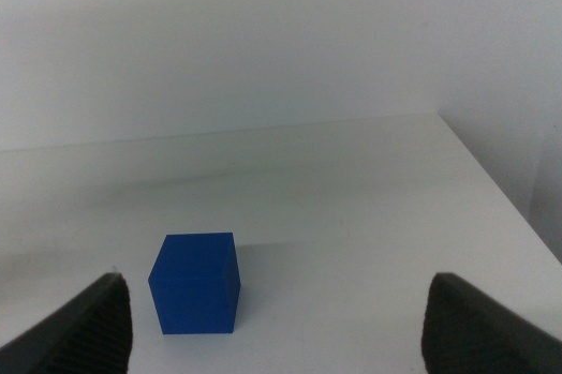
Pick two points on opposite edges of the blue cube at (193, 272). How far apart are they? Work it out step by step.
Physical size ≈ 6.7 cm
Edge pixels: (192, 233), (195, 332)
Size in pixels = √((195 − 192)² + (332 − 233)²) = 99 px
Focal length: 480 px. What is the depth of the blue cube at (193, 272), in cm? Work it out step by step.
Distance from the camera = focal length × physical size ÷ size in pixels = 480 × 6.7 ÷ 99 = 32.5 cm
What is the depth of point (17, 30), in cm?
58.1
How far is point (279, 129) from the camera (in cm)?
63.6
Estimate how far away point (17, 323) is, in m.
0.363
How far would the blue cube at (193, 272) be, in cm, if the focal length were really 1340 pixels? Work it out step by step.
Distance from the camera = focal length × physical size ÷ size in pixels = 1340 × 6.7 ÷ 99 = 90.7 cm
